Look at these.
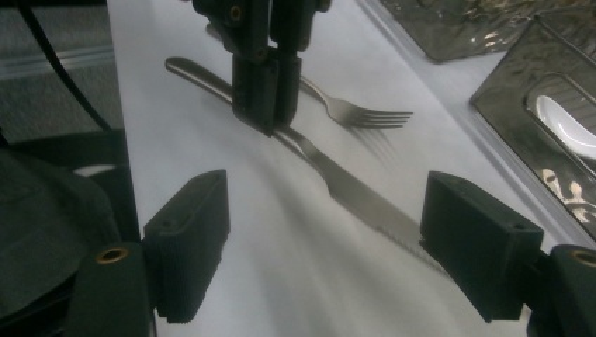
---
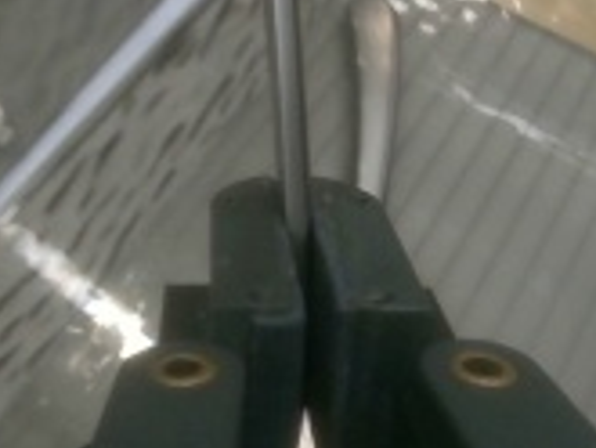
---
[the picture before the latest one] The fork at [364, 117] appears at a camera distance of 23 centimeters.
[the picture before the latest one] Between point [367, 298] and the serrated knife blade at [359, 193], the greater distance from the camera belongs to the serrated knife blade at [359, 193].
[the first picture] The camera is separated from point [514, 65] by 21 centimeters.
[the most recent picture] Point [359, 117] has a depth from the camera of 25 centimeters.
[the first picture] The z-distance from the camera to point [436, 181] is 9 centimeters.
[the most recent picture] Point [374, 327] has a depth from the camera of 8 centimeters.
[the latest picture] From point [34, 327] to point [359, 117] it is 12 centimeters.
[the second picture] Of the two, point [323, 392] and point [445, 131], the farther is point [445, 131].
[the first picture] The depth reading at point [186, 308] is 7 centimeters.
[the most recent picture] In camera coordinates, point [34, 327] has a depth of 19 centimeters.
